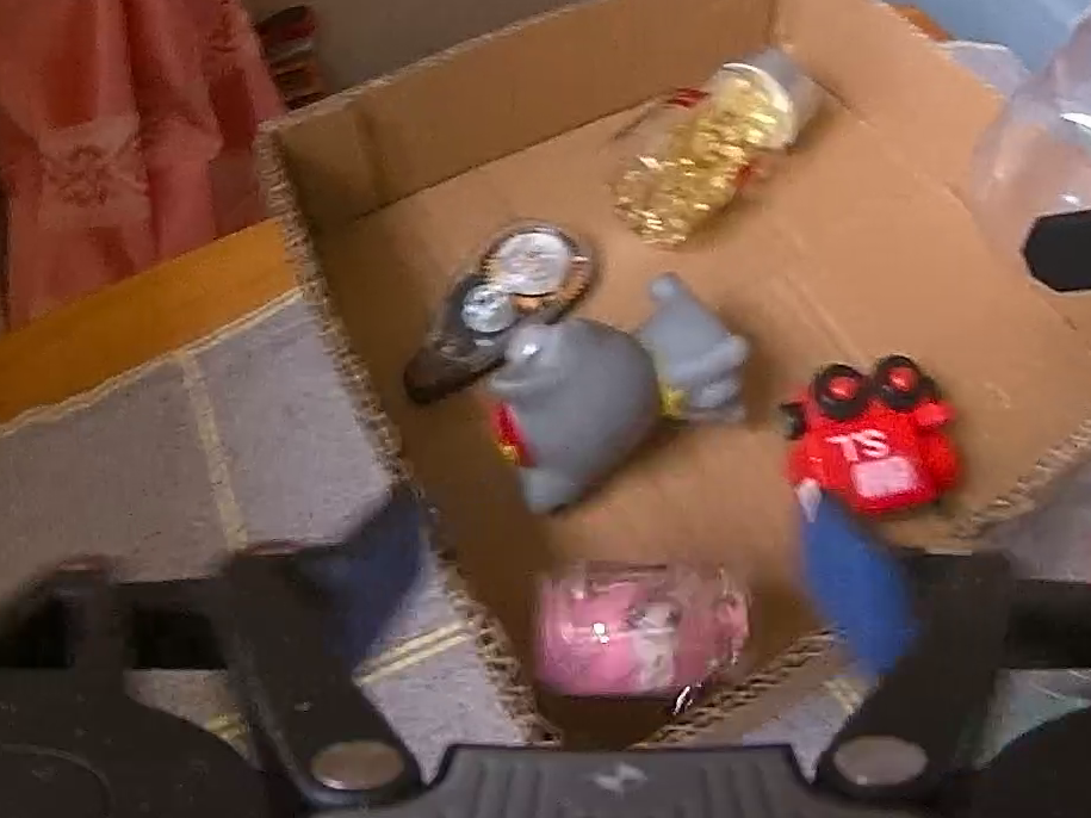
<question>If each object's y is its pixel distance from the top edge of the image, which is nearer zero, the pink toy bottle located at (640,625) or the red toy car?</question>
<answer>The red toy car</answer>
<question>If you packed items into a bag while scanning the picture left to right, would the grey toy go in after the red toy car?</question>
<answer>No</answer>
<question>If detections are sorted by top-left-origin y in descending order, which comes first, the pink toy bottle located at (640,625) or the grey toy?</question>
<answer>The pink toy bottle</answer>
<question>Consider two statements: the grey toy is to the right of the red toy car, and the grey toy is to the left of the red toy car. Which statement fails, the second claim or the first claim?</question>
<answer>The first claim</answer>
